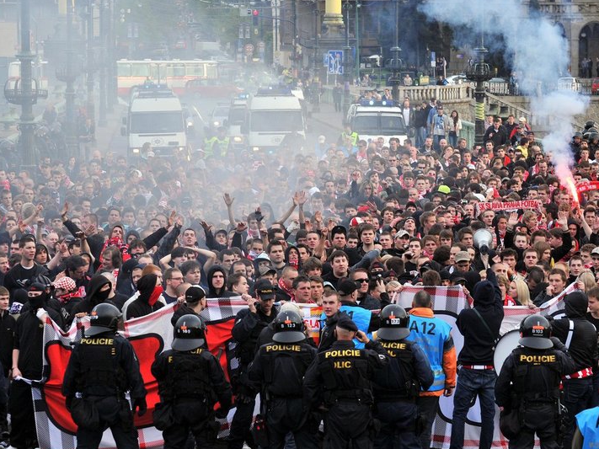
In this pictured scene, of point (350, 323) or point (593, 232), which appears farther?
point (593, 232)

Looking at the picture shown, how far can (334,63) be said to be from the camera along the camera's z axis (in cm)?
6255

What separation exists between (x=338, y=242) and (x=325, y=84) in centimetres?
4998

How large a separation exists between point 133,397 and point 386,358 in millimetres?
2062

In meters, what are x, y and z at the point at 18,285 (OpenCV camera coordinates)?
(-2.82, 0.62, 14.16)

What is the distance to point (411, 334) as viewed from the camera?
11.8 meters

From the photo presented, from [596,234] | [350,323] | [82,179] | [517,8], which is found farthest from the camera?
[517,8]

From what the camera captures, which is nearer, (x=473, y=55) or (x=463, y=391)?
(x=463, y=391)

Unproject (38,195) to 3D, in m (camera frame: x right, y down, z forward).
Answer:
(-4.64, -0.52, 25.06)

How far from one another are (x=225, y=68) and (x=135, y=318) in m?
54.2

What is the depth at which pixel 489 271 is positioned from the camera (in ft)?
44.5

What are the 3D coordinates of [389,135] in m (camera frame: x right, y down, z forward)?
(2.44, -2.41, 38.17)

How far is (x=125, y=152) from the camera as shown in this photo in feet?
145

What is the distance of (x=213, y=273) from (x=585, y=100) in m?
42.6

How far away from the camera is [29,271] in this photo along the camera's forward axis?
14.3 meters

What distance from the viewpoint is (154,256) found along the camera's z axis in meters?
17.2

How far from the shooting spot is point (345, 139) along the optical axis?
126 ft

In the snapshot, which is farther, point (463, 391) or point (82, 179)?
point (82, 179)

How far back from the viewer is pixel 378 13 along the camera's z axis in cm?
6853

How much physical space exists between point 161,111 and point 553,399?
93.4ft

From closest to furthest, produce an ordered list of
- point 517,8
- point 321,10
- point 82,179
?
point 82,179 → point 517,8 → point 321,10

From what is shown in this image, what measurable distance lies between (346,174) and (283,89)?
14.2 metres

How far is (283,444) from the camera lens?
37.3ft
